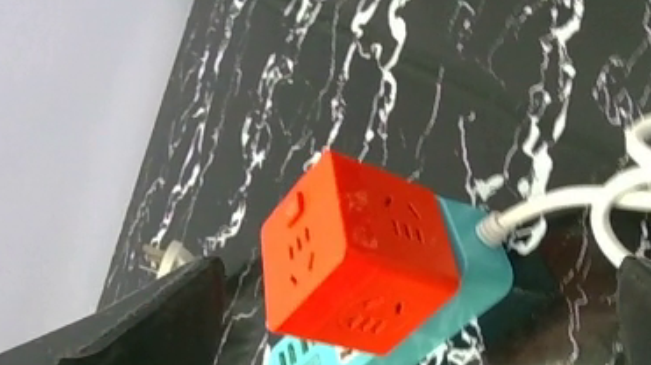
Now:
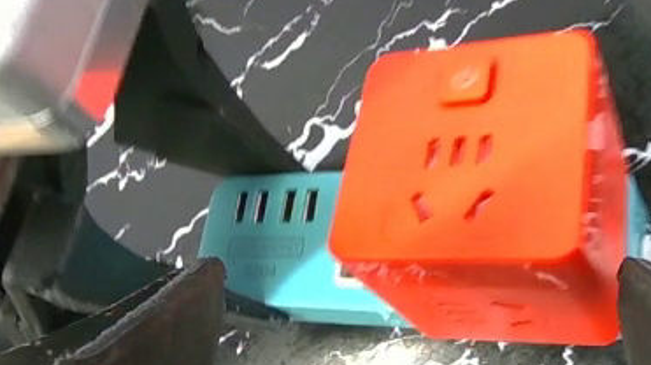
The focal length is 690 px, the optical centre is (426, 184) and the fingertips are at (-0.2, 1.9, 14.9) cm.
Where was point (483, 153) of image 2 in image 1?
[308, 236]
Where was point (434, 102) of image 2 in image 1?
[285, 228]
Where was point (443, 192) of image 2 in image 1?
[299, 266]
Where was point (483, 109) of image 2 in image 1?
[302, 217]
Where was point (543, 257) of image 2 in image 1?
[338, 261]
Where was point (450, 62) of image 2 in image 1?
[284, 206]
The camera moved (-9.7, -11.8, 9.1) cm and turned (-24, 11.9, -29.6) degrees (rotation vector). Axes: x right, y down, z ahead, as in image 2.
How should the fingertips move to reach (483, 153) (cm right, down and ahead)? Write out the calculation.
Same point in image 1: (308, 236)
Lens distortion: small
Without the rotation = (308, 236) rotated by (24, -11.9, 29.6) degrees = (210, -175)
Parallax in y = -175 - 153 = -328 px
Pixels from centre = -175 - 184 = -359 px
Depth = (focal length × move down - pixels from centre × move ahead) / parallax = (690 × (-11.8) - (-359) × 9.1) / (-328) = (-8142 - (-3266.9)) / (-328) = -4875.1 / (-328) = 14.9 cm
Right of the camera = (x - centre x) × depth / focal length = (483 - 426) × 14.9 / 690 = 1.2 cm
Down from the camera = (y - centre y) × depth / focal length = (153 - 184) × 14.9 / 690 = -0.7 cm
From the fingertips = (right, down, depth) - fingertips = (1.2, -0.7, 14.9) - (-0.2, 1.9, 14.9) = (1.4, -2.6, 0.0) cm
If I closed now, would that point be between the fingertips? no
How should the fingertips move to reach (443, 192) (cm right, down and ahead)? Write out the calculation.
Same point in image 1: (299, 266)
Lens distortion: small
Without the rotation = (299, 266) rotated by (24, -11.9, 29.6) degrees = (187, -148)
Parallax in y = -148 - 192 = -340 px
Pixels from centre = -148 - 184 = -332 px
Depth = (focal length × move down - pixels from centre × move ahead) / parallax = (690 × (-11.8) - (-332) × 9.1) / (-340) = (-8142 - (-3021.2)) / (-340) = -5120.8 / (-340) = 15.1 cm
Right of the camera = (x - centre x) × depth / focal length = (443 - 426) × 15.1 / 690 = 0.4 cm
Down from the camera = (y - centre y) × depth / focal length = (192 - 184) × 15.1 / 690 = 0.2 cm
From the fingertips = (right, down, depth) - fingertips = (0.4, 0.2, 15.1) - (-0.2, 1.9, 14.9) = (0.6, -1.7, 0.2) cm
If I closed now, would that point be between the fingertips? maybe
